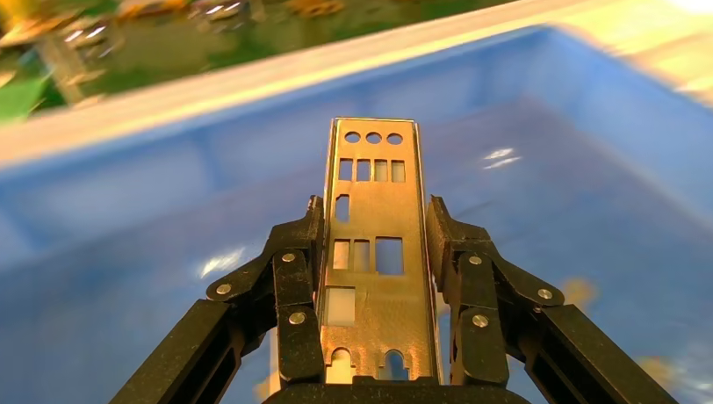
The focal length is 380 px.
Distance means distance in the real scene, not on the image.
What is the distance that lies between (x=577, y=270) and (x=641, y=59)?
0.374 m

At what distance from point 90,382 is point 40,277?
10.2 centimetres

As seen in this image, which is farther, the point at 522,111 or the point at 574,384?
the point at 522,111

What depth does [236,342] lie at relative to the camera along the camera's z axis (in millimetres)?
107

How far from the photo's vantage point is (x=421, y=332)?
13.7 cm

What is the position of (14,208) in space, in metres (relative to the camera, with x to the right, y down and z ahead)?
(-0.240, 0.005, 0.266)

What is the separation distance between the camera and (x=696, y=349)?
23.7 cm

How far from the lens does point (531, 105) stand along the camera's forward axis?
416 mm

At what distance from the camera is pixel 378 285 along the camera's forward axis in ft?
0.484

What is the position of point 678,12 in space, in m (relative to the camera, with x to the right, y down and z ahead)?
(0.479, -0.282, 0.565)

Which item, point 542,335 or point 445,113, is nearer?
point 542,335

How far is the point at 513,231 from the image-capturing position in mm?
304

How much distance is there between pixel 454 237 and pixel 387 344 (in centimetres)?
4.4

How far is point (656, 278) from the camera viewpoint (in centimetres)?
27.1

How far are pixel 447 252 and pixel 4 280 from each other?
1.084 ft

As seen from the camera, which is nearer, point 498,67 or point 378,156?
point 378,156

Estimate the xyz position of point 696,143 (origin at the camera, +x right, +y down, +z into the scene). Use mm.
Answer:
(262, -45, 291)

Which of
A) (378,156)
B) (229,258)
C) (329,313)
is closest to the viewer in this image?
(329,313)

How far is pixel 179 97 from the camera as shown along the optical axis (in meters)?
0.404

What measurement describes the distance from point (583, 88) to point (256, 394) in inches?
15.15

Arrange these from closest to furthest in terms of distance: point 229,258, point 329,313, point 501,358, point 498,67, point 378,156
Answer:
point 501,358, point 329,313, point 378,156, point 229,258, point 498,67

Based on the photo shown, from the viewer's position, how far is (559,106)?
0.398 m

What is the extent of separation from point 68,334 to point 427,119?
0.346 meters
